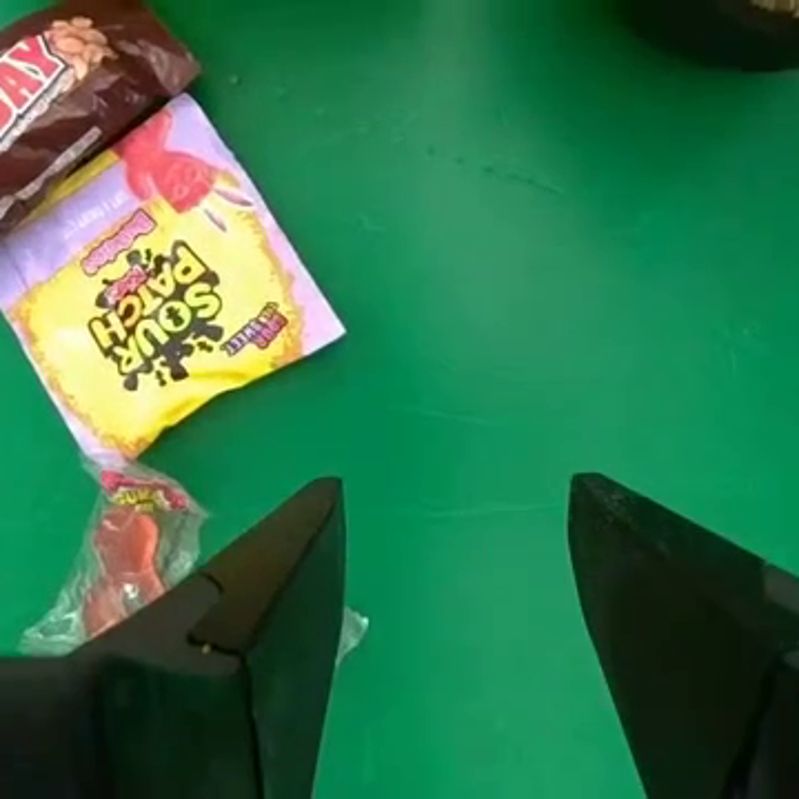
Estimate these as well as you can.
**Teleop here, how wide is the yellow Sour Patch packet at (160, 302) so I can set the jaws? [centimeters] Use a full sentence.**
The breadth of the yellow Sour Patch packet at (160, 302) is about 8 centimeters.

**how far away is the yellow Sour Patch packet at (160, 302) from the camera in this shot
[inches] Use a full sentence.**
In this image, the depth of the yellow Sour Patch packet at (160, 302) is roughly 8 inches.

